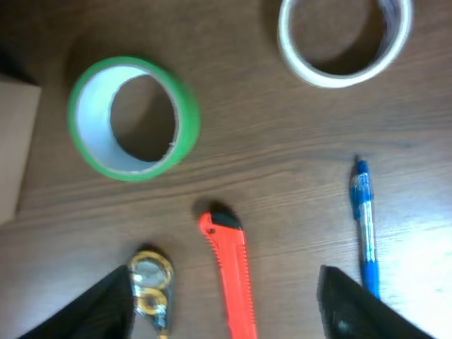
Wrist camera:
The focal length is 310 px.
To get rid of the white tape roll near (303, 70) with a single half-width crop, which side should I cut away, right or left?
right
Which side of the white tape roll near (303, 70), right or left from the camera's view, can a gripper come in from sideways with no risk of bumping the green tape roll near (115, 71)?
right
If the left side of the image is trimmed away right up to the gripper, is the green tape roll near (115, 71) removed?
yes
